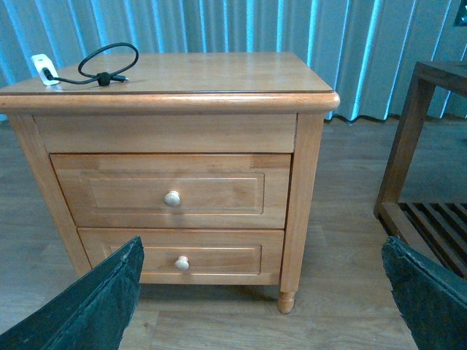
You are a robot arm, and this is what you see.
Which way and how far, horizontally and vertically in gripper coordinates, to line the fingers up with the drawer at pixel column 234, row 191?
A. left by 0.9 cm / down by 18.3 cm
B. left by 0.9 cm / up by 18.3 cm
A
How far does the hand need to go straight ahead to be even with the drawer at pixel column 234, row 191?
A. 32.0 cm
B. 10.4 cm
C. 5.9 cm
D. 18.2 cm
A
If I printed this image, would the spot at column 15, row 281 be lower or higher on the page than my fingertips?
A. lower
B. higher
A
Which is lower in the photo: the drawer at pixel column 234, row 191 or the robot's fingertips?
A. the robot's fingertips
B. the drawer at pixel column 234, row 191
A
